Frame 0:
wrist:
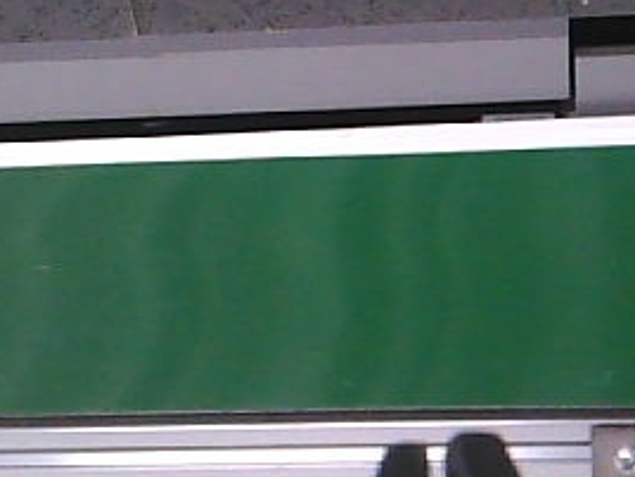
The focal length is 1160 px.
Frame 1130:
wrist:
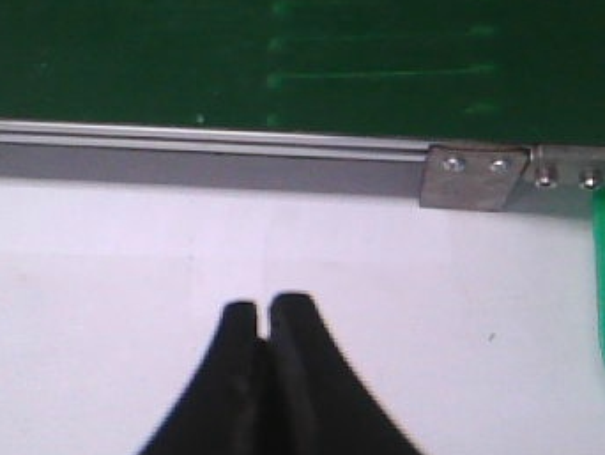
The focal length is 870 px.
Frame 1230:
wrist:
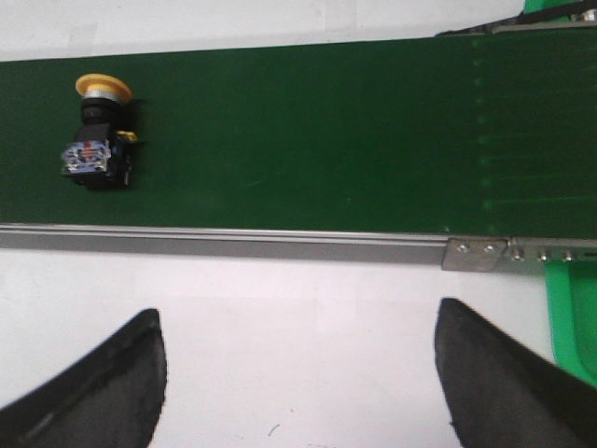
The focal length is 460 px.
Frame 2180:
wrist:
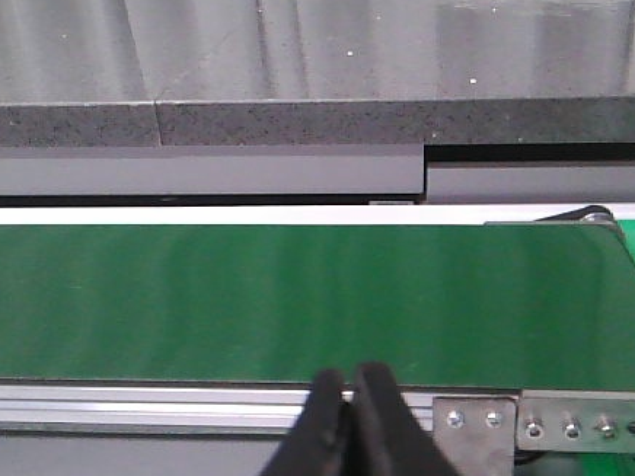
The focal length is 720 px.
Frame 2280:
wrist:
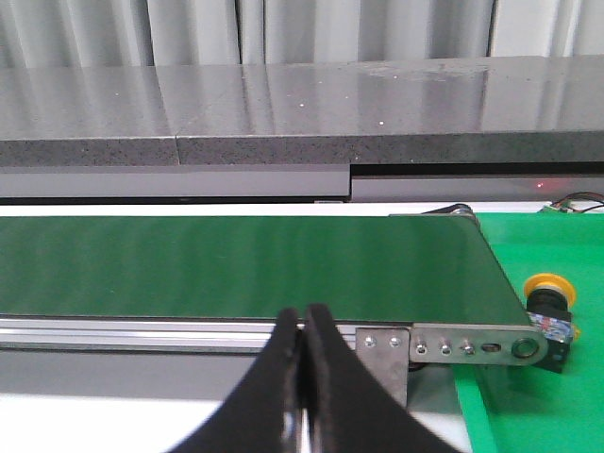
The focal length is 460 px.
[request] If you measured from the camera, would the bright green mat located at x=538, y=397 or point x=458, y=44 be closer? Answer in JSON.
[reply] {"estimate": "bright green mat located at x=538, y=397"}
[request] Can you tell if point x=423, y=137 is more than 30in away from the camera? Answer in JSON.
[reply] {"estimate": false}
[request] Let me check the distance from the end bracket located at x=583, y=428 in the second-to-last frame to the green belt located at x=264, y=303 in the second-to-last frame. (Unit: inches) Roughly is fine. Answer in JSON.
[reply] {"estimate_in": 6}
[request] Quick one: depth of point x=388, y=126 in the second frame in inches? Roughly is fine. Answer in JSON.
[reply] {"estimate_in": 12}
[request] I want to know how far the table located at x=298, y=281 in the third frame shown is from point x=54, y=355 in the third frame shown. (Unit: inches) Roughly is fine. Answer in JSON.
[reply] {"estimate_in": 8}
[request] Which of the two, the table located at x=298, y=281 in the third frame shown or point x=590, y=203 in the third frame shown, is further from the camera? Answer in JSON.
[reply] {"estimate": "table located at x=298, y=281 in the third frame shown"}
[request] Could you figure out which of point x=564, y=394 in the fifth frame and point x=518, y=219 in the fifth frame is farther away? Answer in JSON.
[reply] {"estimate": "point x=518, y=219 in the fifth frame"}
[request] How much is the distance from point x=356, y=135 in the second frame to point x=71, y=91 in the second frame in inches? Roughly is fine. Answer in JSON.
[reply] {"estimate_in": 4}
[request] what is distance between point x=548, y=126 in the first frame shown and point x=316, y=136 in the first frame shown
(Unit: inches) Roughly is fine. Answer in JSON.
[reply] {"estimate_in": 5}
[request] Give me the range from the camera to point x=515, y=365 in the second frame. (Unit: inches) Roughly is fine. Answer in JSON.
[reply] {"estimate_in": 14}
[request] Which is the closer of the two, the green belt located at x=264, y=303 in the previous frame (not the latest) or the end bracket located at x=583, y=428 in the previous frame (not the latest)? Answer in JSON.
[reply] {"estimate": "end bracket"}
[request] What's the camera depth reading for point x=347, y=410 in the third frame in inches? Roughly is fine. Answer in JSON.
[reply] {"estimate_in": 13}
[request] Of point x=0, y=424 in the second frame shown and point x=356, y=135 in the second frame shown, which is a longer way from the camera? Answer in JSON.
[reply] {"estimate": "point x=0, y=424 in the second frame shown"}
